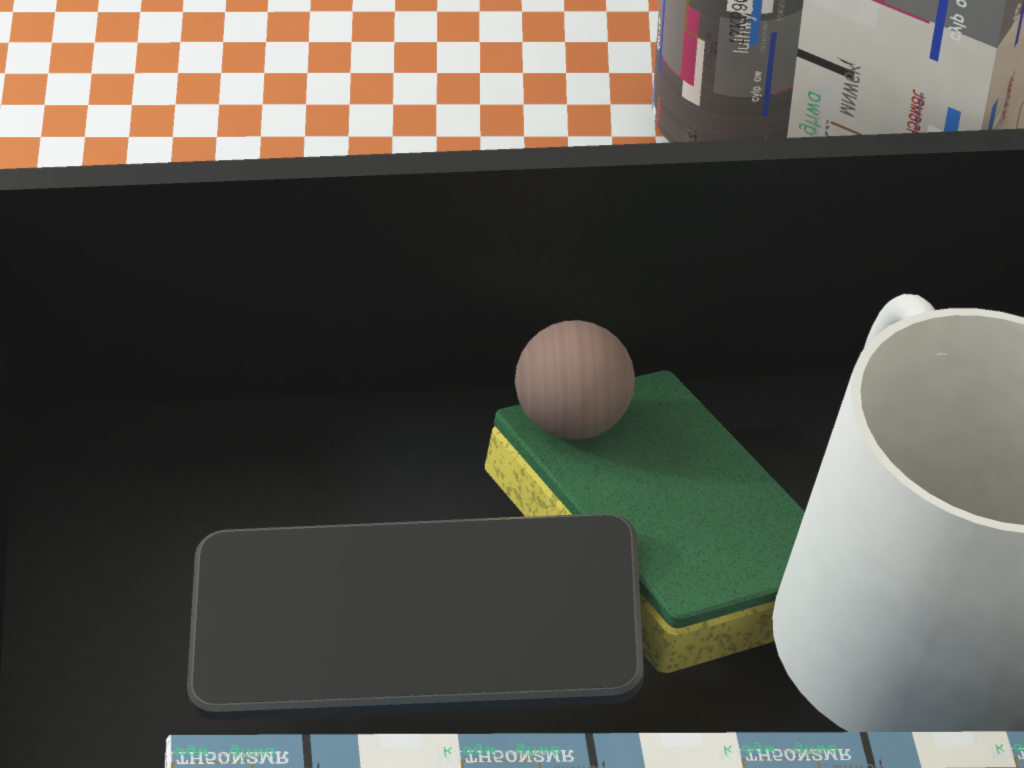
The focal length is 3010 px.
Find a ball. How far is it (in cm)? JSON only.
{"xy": [574, 380], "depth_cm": 98.5}
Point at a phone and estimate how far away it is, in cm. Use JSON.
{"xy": [415, 617], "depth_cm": 94.9}
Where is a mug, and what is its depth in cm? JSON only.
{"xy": [903, 560], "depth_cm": 87.6}
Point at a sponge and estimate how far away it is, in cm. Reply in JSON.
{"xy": [675, 511], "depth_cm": 99.0}
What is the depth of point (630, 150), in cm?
100.0
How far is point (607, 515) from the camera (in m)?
0.969
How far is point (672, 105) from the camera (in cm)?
114.1
